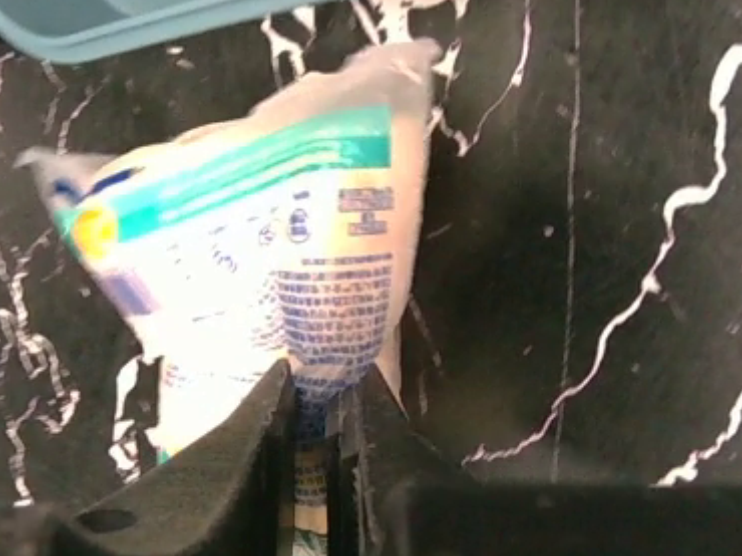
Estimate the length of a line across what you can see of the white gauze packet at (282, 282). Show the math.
Physical size: about 5.2 cm
Endpoints: (234, 122), (322, 416)
Size in pixels = sqrt((322 - 234)^2 + (416 - 122)^2) = 307 px
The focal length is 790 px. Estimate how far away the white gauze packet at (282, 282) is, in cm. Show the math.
Depth = focal length * physical size / size in pixels = 790 * 5.2 / 307 = 13.4 cm
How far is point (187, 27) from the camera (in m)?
0.132
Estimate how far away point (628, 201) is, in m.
0.140
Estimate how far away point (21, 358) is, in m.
0.225
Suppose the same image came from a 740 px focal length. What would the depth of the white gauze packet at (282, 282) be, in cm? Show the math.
Depth = focal length * physical size / size in pixels = 740 * 5.2 / 307 = 12.5 cm
